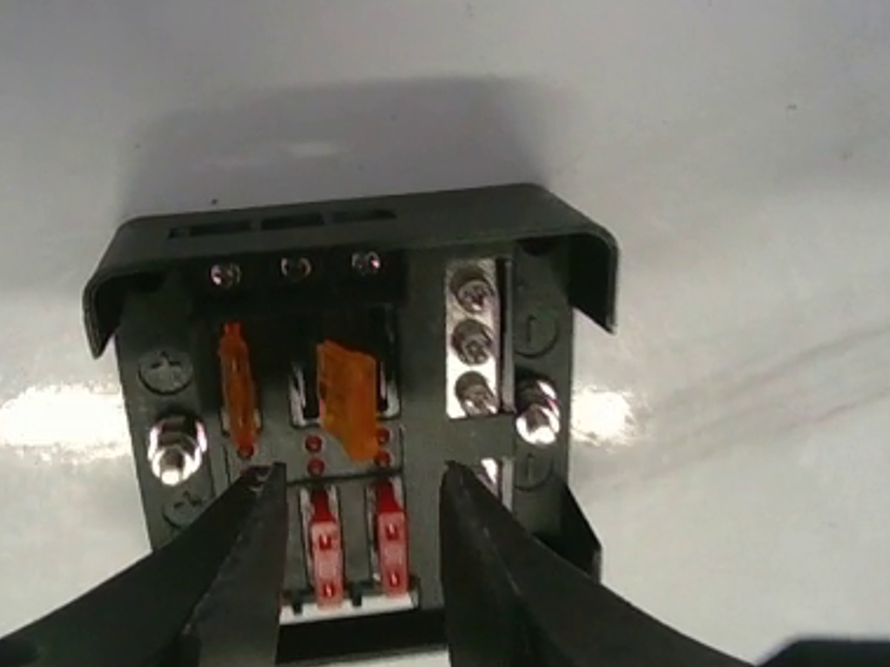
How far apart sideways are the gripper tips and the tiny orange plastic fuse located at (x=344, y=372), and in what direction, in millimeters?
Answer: 3mm to the right
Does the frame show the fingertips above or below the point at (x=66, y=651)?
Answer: above
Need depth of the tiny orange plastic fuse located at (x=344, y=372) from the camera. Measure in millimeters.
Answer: 162mm
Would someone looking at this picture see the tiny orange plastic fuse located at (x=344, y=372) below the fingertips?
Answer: no
